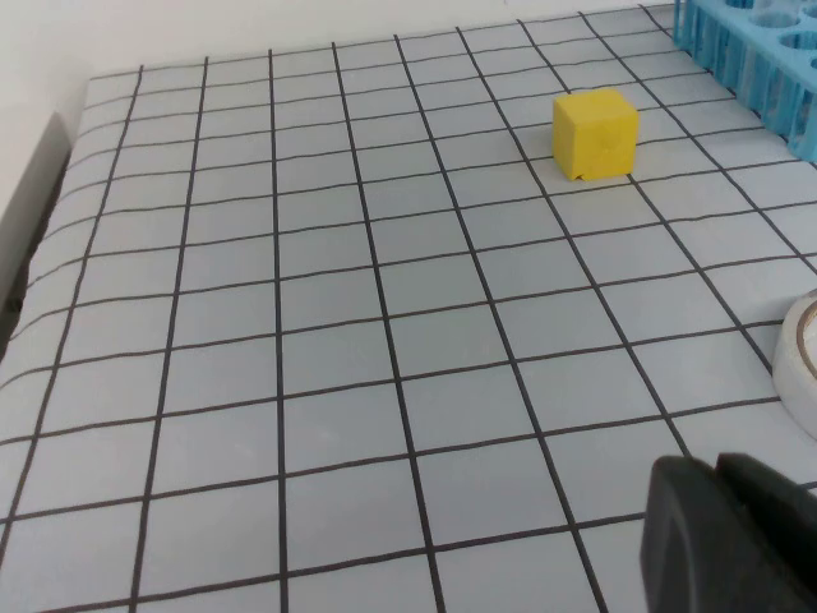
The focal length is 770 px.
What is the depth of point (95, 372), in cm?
35.7
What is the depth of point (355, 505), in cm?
29.0
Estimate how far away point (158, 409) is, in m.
0.336
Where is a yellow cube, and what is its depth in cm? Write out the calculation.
Location: (594, 134)
Edges: (595, 90), (595, 179)
Size in pixels = 179 - 90 = 89 px
True size ≈ 5.4 cm
Depth = focal length * true size / size in pixels = 770 * 5.4 / 89 = 46.7 cm
